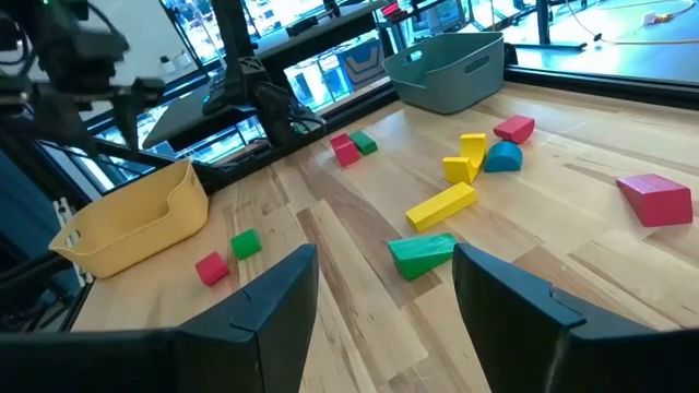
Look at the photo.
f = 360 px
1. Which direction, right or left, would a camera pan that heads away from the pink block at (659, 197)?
Left
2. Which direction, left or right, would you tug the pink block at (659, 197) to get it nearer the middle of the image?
Left
